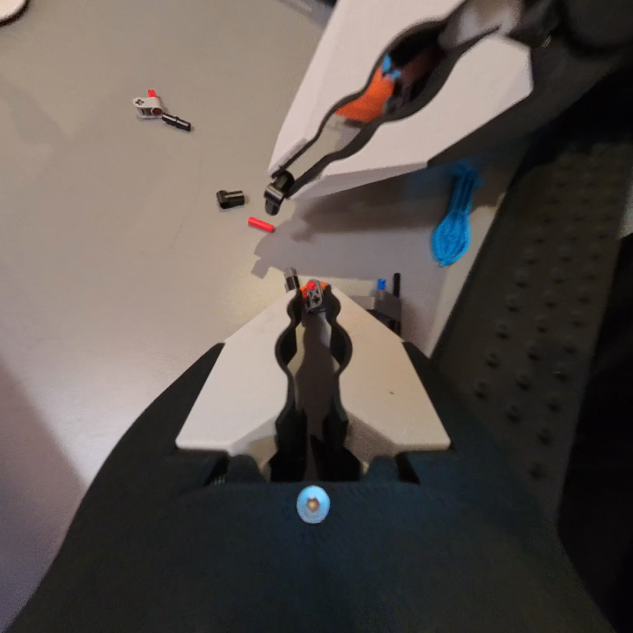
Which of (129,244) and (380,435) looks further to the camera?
(129,244)

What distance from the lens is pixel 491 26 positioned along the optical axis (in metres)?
0.106

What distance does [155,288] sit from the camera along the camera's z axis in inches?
5.84

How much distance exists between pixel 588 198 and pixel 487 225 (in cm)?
8.7

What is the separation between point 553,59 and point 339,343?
0.416 feet

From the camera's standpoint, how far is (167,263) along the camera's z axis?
0.153 m

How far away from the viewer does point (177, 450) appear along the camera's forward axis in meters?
0.062

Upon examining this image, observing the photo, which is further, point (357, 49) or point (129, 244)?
point (129, 244)

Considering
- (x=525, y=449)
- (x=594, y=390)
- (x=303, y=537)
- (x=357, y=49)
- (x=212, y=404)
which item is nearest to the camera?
(x=303, y=537)

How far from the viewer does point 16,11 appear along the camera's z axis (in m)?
0.164

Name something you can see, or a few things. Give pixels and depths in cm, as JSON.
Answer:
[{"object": "black connector", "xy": [230, 199], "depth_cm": 16.5}, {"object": "loose red pin", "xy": [260, 224], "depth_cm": 16.7}, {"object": "grey table", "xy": [99, 257], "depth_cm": 14.5}, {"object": "small brick assembly", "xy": [315, 292], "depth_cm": 15.7}]

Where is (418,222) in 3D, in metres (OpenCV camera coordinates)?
(0.076, -0.071, 0.203)

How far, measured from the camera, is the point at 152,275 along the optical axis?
0.491 ft

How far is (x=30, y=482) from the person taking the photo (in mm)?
116

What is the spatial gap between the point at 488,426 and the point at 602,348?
0.396 feet

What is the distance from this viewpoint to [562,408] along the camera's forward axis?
169 millimetres

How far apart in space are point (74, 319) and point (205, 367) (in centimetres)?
10.3

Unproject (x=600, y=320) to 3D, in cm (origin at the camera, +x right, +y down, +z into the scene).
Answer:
(20.3, 0.3, 19.5)
